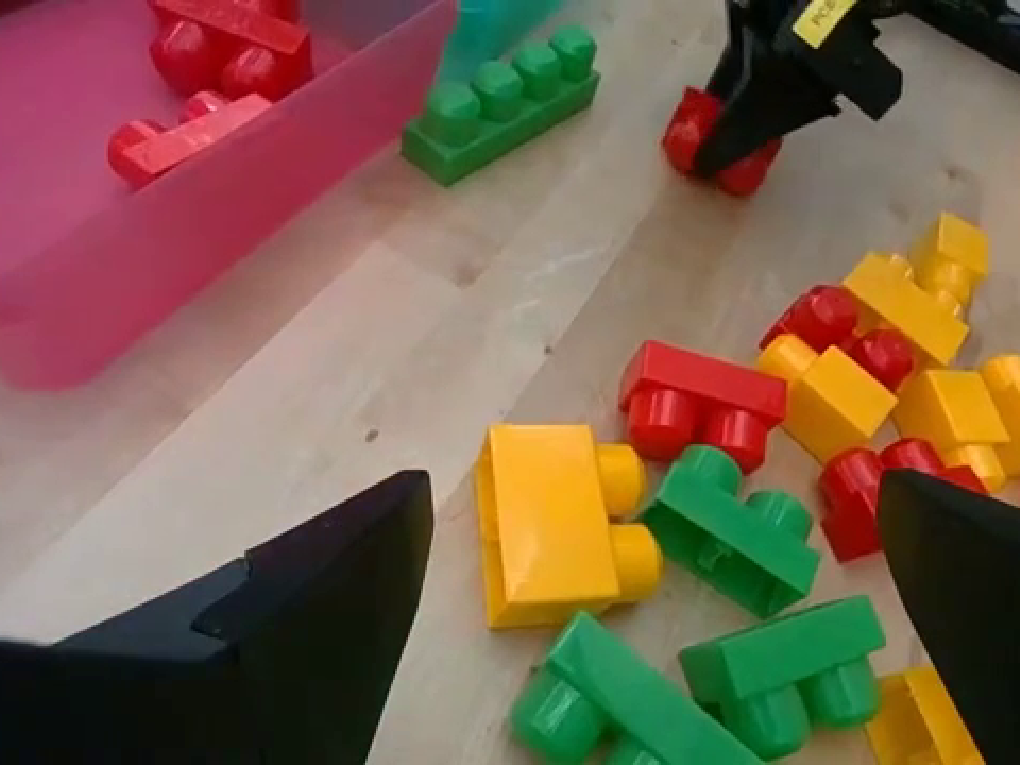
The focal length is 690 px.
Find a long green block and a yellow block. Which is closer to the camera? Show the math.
Long green block: at (483, 117), depth ≈ 34.6 cm
Yellow block: at (568, 562), depth ≈ 22.7 cm
Comparison: 22.7 < 34.6
Closer to the camera: yellow block
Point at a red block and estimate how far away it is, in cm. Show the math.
Location: (695, 400)
Endpoints: (620, 390), (767, 432)
Apparent size = √((767 − 620)² + (432 − 390)²) = 153 px
Real size ≈ 6.3 cm
Distance = focal length × real size ÷ apparent size = 690 × 6.3 ÷ 153 = 28.4 cm
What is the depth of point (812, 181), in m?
0.434
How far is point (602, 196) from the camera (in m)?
0.372
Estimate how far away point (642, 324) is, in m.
0.331
